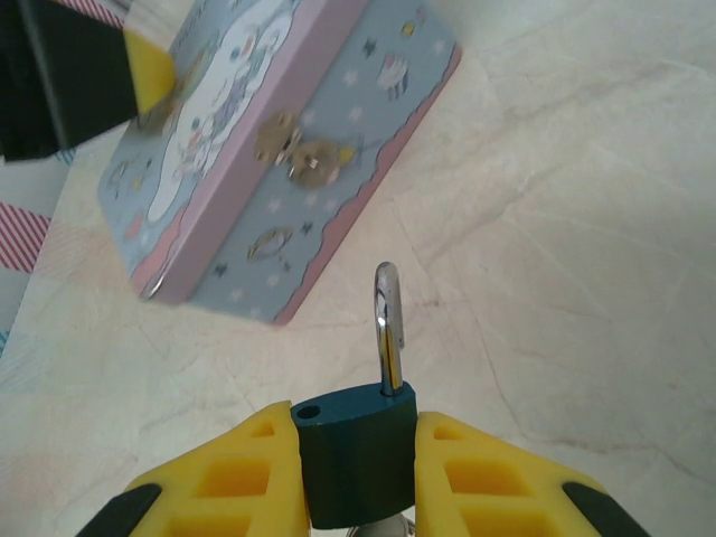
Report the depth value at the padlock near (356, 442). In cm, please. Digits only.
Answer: 7.6
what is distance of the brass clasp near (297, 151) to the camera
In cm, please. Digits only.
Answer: 18.0
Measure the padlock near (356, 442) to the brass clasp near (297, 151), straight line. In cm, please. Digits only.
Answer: 13.2
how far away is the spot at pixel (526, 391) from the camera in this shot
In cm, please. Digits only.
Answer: 14.6
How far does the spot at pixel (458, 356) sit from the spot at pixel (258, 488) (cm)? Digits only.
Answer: 11.2
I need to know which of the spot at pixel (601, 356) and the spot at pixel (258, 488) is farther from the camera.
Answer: spot at pixel (601, 356)
